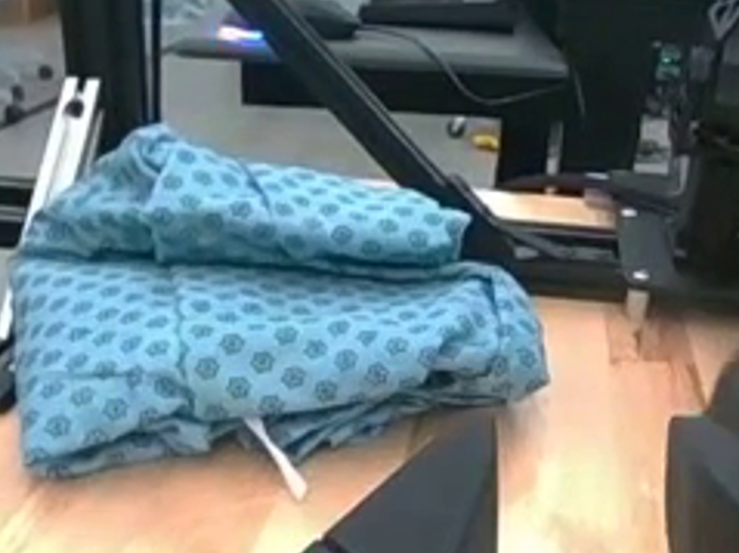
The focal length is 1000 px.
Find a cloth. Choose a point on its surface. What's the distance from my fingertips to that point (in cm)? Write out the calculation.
Where the fingertips would meet: pixel (600, 450), depth: about 10.9 cm
Cloth: pixel (242, 291), depth: about 45.3 cm
Forward = object depth - fingertip depth = 45.3 - 10.9 = 34.4 cm
Right of the fingertips: about -12.8 cm
Down from the fingertips: about -1.3 cm
Distance = sqrt(forward^2 + right^2 + down^2) = sqrt(34.4^2 + (-12.8)^2 + (-1.3)^2) = 36.7 cm
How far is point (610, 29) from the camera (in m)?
0.907
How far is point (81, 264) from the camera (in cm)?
48.5
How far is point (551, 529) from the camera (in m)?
0.392
